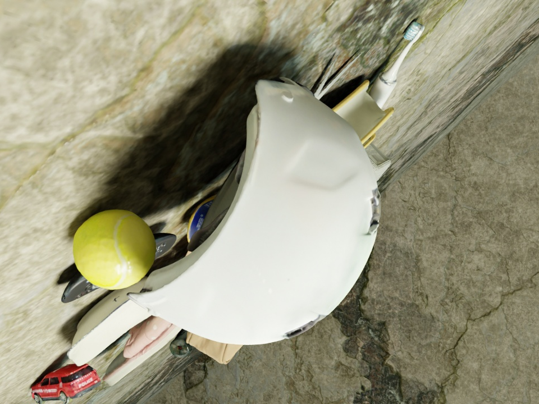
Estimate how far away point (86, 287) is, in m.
0.52
